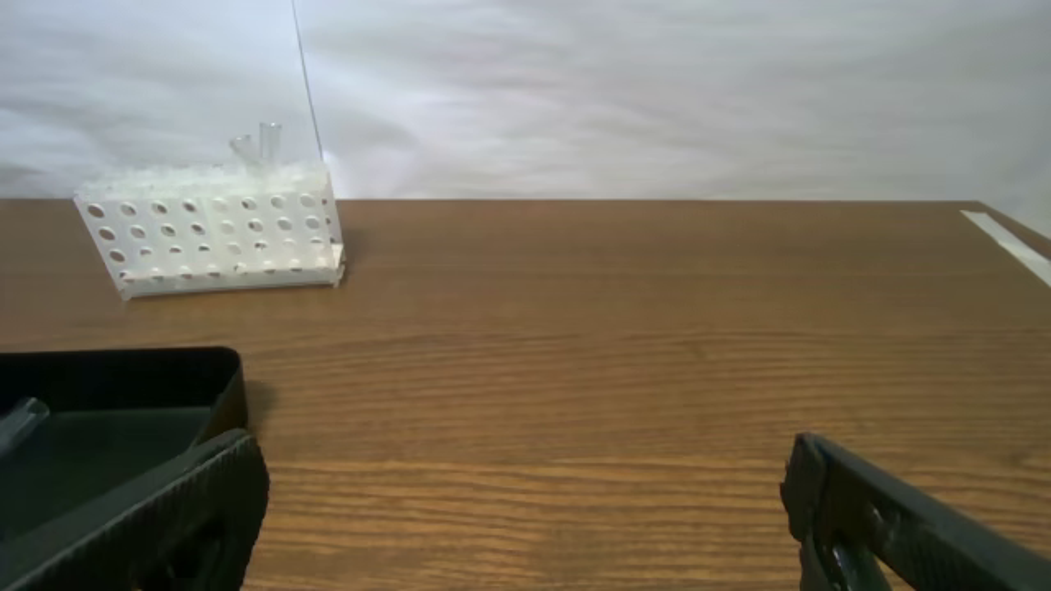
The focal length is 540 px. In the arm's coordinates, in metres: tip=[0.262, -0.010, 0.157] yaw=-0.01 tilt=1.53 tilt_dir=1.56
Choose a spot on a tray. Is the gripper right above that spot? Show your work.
Tray: at (122, 409)
Going straight down, the gripper lands: below the image
Offset right in the image ~ -0.256 m
Offset up in the image ~ 0.178 m
Image right, in the arm's axes = (cos(yaw), sin(yaw)) = (cos(-0.01), sin(-0.01)) = (1.000, -0.010)
Image up, in the arm's axes = (-sin(yaw), cos(yaw)) = (0.010, 1.000)
Move = offset right * image right + offset up * image up = -0.256 * (1.000, -0.010) + 0.178 * (0.010, 1.000) = (-0.254, 0.181) m
Target = tip + move = (0.262, -0.010) + (-0.254, 0.181) = (0.008, 0.171) m
Distance to move = sqrt((-0.254)**2 + 0.181**2) = 0.312 m
Lined up (within 0.02 m)? 0.312 >= 0.02, so no
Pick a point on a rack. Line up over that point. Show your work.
Rack: at (215, 230)
Going straight down, the gripper lands: below the image
Offset right in the image ~ -0.256 m
Offset up in the image ~ 0.328 m
Image right, in the arm's axes = (cos(yaw), sin(yaw)) = (cos(-0.01), sin(-0.01)) = (1.000, -0.010)
Image up, in the arm's axes = (-sin(yaw), cos(yaw)) = (0.010, 1.000)
Move = offset right * image right + offset up * image up = -0.256 * (1.000, -0.010) + 0.328 * (0.010, 1.000) = (-0.253, 0.331) m
Target = tip + move = (0.262, -0.010) + (-0.253, 0.331) = (0.009, 0.321) m
Distance to move = sqrt((-0.253)**2 + 0.331**2) = 0.417 m
Already lined up (within 0.02 m)? 0.417 >= 0.02, so no
